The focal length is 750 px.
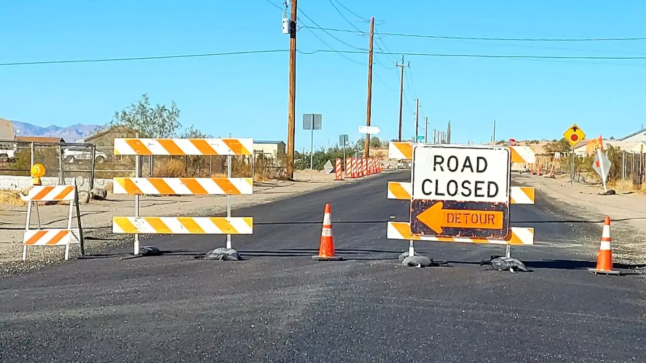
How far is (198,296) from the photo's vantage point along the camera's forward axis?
27.0 ft

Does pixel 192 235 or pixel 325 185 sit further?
pixel 325 185

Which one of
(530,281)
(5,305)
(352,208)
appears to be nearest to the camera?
(5,305)

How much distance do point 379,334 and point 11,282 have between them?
16.3 feet

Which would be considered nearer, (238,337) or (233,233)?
(238,337)

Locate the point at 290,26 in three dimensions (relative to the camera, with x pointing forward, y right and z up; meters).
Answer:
(40.81, -1.80, 8.48)

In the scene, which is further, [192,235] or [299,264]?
[192,235]

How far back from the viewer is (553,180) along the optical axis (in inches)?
2090

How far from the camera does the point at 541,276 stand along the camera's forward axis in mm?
9938

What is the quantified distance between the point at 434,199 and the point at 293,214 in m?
9.86

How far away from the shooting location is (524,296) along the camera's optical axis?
8.52 m

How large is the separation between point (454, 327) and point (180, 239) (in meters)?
7.63

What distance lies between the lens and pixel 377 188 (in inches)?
1423

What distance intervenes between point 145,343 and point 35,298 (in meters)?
2.47

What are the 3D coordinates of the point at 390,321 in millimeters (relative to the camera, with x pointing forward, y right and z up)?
(7129, 645, -1335)

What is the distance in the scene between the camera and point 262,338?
6.43 meters

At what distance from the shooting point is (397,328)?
6.83 meters

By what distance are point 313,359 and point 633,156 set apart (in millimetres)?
34929

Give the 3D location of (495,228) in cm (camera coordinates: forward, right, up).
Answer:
(1028, 237, -65)

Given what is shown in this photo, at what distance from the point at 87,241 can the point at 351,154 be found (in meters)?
63.1

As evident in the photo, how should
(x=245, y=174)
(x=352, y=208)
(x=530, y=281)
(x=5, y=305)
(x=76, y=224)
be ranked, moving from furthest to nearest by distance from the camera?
(x=245, y=174), (x=352, y=208), (x=76, y=224), (x=530, y=281), (x=5, y=305)

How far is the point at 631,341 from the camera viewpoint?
661 cm

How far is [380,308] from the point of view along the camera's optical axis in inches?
301
